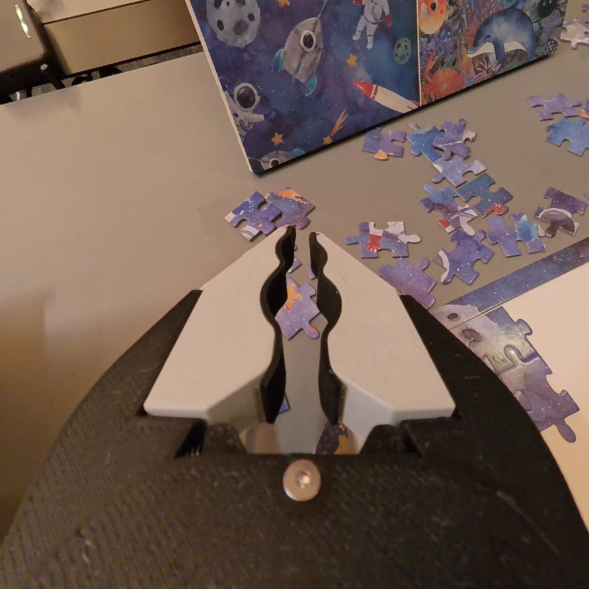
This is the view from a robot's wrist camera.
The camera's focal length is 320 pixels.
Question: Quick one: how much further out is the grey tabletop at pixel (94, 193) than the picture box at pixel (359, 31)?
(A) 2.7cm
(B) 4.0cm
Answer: B

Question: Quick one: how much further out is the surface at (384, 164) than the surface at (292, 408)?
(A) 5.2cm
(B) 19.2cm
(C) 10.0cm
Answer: A

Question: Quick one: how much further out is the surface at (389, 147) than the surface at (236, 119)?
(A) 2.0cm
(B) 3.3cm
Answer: B

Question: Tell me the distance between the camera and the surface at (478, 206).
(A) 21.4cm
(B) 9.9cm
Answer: A

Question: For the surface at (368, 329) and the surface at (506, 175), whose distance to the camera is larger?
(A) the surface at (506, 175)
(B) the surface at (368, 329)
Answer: A

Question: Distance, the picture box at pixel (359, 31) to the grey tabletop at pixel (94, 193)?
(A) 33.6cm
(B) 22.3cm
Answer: B

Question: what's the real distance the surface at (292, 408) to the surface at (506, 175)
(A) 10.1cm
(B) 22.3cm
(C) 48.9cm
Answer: B

